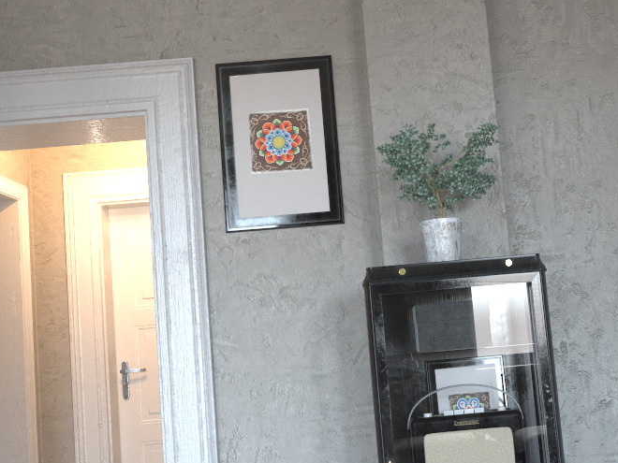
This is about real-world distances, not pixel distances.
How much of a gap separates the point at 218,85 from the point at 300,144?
397 millimetres

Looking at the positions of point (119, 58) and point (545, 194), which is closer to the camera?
point (545, 194)

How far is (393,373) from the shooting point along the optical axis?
2529mm

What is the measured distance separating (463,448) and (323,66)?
1.61 meters

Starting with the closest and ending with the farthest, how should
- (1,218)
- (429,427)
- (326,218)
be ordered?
(429,427)
(326,218)
(1,218)

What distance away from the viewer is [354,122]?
3.28 metres

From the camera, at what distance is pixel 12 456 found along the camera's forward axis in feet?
15.7

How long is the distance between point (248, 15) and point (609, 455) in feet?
7.29

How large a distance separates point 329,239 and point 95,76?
3.68ft

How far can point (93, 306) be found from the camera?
16.8ft

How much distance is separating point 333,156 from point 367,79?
1.08 feet

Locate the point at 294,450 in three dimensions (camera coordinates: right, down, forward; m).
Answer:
(-0.05, 0.83, 3.13)

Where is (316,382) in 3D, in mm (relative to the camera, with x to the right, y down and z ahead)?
(27, 575, 3161)

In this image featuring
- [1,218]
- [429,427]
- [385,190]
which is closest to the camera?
[429,427]

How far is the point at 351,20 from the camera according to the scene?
3.33 m

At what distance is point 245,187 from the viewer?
3276 millimetres

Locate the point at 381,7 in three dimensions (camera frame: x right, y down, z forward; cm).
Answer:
(27, -84, 312)

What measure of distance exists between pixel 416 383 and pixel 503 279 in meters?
0.42

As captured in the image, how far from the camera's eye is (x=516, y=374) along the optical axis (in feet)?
8.20

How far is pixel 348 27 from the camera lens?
3332 millimetres

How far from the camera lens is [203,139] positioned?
3.32m

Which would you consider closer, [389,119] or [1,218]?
[389,119]

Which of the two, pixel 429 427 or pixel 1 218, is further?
pixel 1 218
